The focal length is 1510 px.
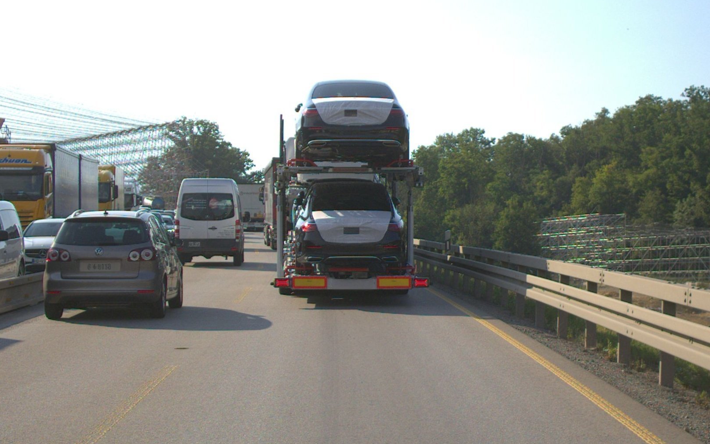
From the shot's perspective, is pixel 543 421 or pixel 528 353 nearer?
pixel 543 421

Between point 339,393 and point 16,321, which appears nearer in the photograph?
point 339,393

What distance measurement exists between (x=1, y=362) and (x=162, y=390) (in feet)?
10.0

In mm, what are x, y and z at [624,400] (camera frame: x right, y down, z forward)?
(2171, 1427, 12121)

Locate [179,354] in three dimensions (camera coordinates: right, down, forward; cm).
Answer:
(-186, 139, 1601)

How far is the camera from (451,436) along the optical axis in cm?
1021

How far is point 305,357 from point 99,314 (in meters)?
7.09

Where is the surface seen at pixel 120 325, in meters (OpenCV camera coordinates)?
(-3.11, 1.37, 20.04)

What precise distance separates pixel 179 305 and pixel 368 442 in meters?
13.8

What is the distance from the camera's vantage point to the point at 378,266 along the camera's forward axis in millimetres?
25576

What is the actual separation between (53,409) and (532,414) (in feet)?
11.9

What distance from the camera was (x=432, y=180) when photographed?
25.9 metres

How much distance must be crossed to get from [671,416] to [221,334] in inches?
329

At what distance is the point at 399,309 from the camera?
2350 centimetres

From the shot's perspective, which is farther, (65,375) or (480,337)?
(480,337)

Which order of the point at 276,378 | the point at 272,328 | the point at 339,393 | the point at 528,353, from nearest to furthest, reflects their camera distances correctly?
1. the point at 339,393
2. the point at 276,378
3. the point at 528,353
4. the point at 272,328

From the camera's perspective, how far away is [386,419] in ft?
35.8

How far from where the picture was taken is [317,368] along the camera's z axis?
572 inches

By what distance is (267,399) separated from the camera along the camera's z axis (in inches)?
477

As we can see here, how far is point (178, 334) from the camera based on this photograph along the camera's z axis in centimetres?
1855

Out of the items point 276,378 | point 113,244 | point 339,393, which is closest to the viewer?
point 339,393

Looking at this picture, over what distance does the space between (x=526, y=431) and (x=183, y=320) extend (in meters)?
11.3

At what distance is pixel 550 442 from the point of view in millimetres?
9893
